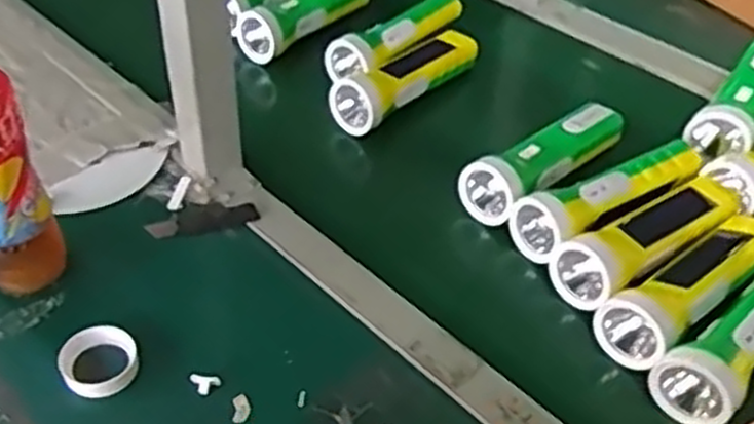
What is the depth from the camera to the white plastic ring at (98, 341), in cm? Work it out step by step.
Edge pixels: (57, 362), (139, 362)
Actual size across the line of sight ≈ 5.9 cm
Size in pixels = 139 - 57 = 82 px
Focal length ≈ 810 px
Distance = focal length × actual size / size in pixels = 810 × 5.9 / 82 = 58.3 cm
